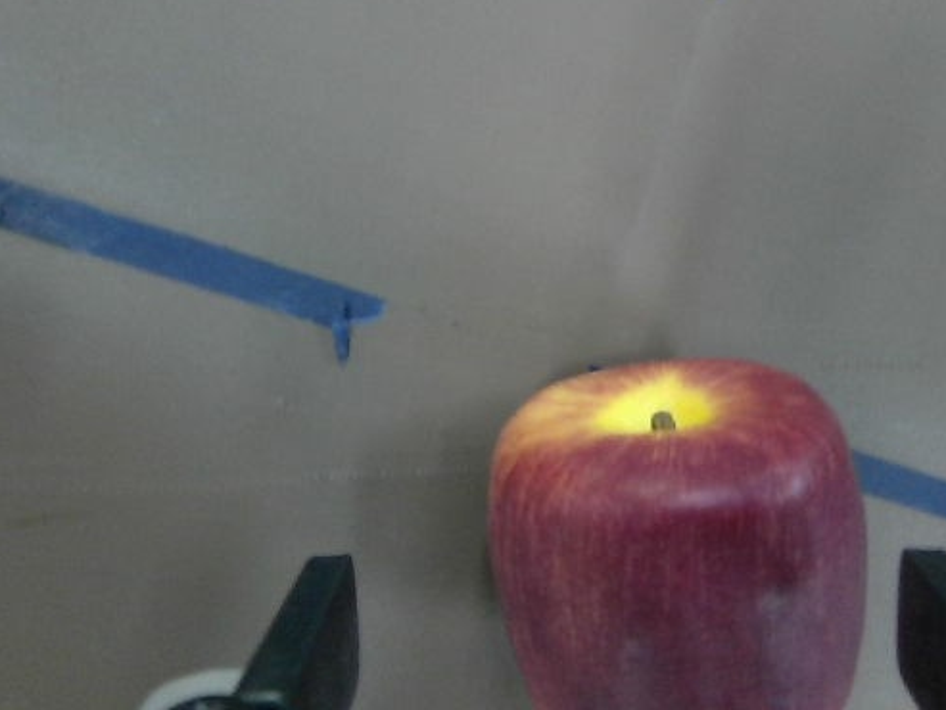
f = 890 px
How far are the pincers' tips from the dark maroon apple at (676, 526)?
1.7 centimeters.
